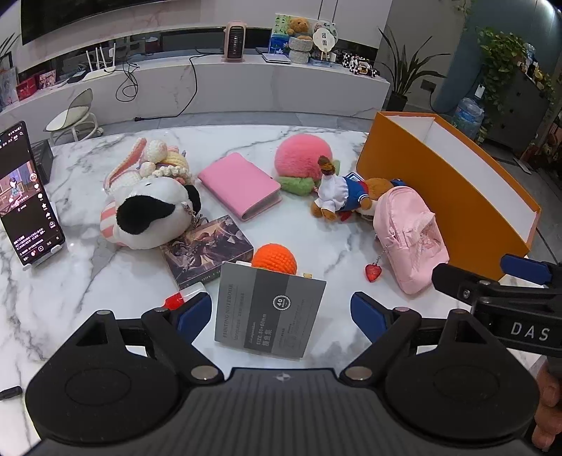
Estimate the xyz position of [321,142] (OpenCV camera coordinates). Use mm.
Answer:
(55, -129, 351)

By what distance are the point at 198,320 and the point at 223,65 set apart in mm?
1422

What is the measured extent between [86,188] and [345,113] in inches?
62.95

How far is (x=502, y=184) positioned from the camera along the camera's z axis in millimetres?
361

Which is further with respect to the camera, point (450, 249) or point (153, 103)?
point (153, 103)

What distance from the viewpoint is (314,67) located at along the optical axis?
1.308m

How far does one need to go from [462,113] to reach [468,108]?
0.084 m

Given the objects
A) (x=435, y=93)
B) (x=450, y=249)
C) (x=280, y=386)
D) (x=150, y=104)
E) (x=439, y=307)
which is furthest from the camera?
(x=435, y=93)

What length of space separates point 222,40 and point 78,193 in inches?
58.93

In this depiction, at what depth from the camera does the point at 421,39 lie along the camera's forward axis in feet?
4.488

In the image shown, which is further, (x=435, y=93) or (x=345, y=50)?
(x=435, y=93)

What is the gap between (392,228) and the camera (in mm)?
271

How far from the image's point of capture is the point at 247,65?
3.896ft

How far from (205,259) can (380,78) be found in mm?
1750

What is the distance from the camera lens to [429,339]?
0.087 m

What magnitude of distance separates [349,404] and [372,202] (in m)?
0.290

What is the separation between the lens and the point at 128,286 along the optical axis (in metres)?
0.244

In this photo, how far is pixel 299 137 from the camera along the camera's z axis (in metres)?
0.352

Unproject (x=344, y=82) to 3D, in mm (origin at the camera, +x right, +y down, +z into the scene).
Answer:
(380, -926, 1383)

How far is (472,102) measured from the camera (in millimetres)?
1591

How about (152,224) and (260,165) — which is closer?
(152,224)

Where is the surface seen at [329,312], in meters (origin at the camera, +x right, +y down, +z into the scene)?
(0.050, 0.082, 0.264)

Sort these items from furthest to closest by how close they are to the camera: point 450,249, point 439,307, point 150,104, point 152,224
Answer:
point 150,104
point 450,249
point 439,307
point 152,224
